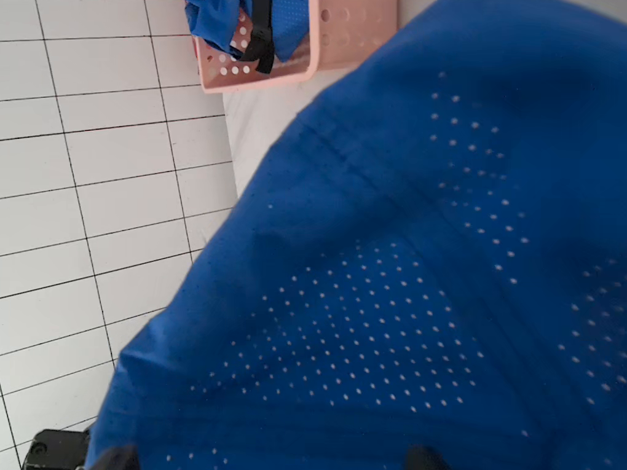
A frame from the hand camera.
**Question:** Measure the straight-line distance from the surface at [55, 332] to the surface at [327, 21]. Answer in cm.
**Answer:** 63.1 centimetres

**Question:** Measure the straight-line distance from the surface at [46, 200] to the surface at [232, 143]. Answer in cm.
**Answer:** 31.7 centimetres

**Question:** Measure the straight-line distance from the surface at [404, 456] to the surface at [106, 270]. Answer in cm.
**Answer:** 68.5 centimetres

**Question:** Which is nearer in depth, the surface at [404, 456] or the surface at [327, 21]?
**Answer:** The surface at [404, 456]

